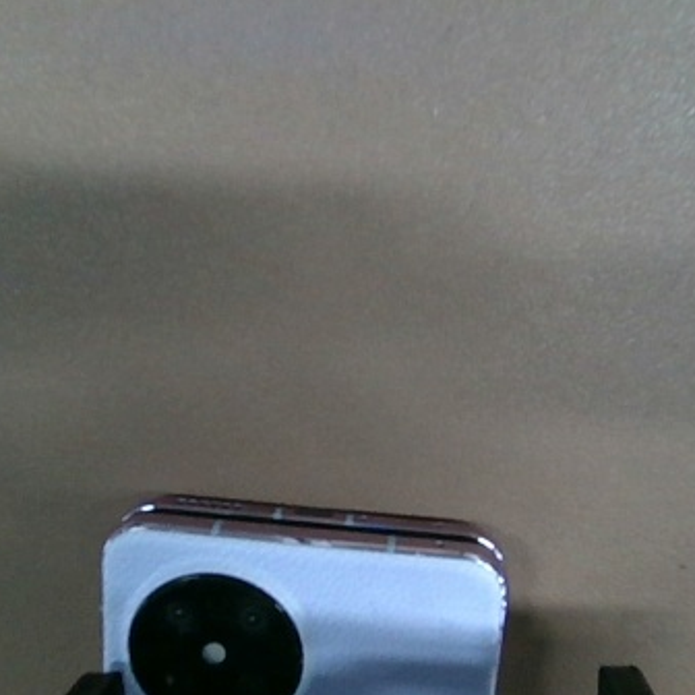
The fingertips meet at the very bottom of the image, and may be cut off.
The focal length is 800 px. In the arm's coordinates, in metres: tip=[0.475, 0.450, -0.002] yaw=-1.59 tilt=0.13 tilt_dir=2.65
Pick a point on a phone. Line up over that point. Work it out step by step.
Phone: pixel (311, 594)
Where the gripper would land: (364, 683)
Offset right in the image: about -0.007 m
Offset up in the image: about 0.030 m
Image right, in the arm's axes = (cos(yaw), sin(yaw)) = (cos(-1.59), sin(-1.59)) = (-0.019, -1.000)
Image up, in the arm's axes = (-sin(yaw), cos(yaw)) = (1.000, -0.019)
Move = offset right * image right + offset up * image up = -0.007 * (-0.019, -1.000) + 0.030 * (1.000, -0.019) = (0.030, 0.006) m
Goal = tip + move = (0.475, 0.450) + (0.030, 0.006) = (0.505, 0.456) m
Distance to move = sqrt(0.030^2 + 0.006^2) = 0.031 m
Lined up to begin with (within 0.02 m)? 0.031 >= 0.02, so no
